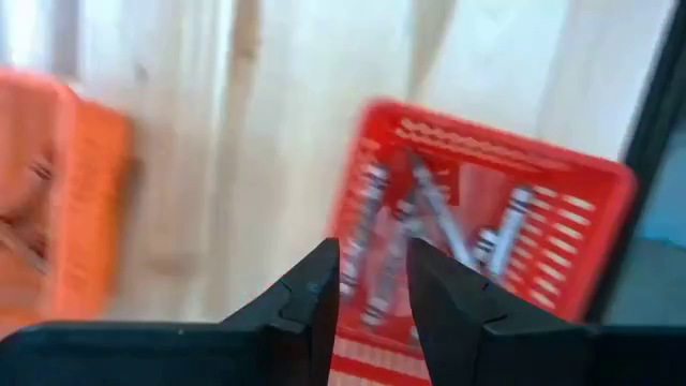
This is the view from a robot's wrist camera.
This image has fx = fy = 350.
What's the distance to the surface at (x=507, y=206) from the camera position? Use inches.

7.6

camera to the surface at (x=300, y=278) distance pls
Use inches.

3.0

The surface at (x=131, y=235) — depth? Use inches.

8.7

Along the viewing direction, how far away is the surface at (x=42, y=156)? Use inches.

8.1

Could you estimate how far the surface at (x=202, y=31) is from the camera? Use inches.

7.6

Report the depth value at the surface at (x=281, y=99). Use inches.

7.8

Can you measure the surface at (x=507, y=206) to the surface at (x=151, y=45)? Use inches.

8.7

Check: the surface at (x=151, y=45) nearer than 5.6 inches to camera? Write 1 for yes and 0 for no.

0

